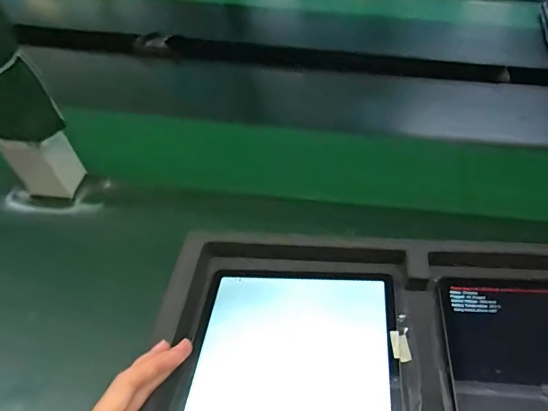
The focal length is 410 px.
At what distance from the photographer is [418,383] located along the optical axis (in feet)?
0.970

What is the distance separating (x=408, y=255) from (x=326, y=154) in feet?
0.805

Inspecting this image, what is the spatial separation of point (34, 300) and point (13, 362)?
0.059m

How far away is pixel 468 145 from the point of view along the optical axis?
0.499 metres

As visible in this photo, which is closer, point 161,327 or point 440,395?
point 440,395

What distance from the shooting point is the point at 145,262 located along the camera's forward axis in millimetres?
461

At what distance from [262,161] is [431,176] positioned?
22.7cm

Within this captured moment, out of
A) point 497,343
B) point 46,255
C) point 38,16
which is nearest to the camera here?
point 497,343

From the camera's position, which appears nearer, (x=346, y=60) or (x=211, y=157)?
(x=211, y=157)

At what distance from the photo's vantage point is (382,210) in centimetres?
43.7

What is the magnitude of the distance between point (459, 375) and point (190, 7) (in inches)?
35.79

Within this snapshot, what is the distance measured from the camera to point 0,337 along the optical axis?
0.403m

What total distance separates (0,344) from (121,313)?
0.093 meters

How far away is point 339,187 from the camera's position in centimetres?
56.7

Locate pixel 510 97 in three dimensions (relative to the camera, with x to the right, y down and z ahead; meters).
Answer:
(0.363, -0.167, 0.583)

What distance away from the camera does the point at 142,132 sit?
1.665 ft

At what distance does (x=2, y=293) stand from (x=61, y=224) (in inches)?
3.27

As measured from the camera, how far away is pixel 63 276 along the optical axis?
44.1cm

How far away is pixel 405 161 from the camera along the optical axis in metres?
0.540

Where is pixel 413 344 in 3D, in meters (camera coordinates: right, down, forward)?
(0.116, 0.115, 0.318)

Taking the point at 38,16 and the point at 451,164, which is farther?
the point at 38,16

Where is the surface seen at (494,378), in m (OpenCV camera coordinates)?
(0.227, 0.178, 0.380)

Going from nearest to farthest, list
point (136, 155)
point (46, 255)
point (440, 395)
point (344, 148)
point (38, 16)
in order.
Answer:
point (440, 395) < point (46, 255) < point (136, 155) < point (344, 148) < point (38, 16)
